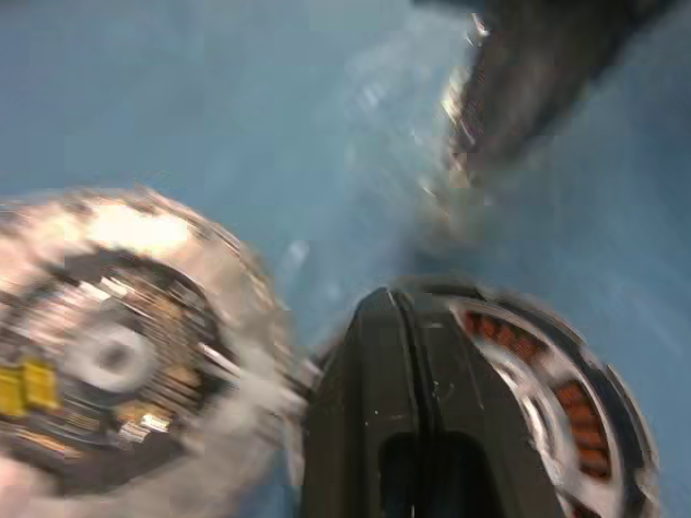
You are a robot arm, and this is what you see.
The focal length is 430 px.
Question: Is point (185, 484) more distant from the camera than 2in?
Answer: Yep.

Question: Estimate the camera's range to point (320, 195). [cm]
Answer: Approximately 21.1cm.

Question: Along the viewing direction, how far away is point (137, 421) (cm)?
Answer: Approximately 10.4cm.

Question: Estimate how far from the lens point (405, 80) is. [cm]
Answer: Approximately 27.7cm.

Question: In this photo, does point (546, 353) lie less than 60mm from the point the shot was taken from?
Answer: Nope.

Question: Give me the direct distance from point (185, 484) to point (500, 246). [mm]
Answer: Approximately 152mm.

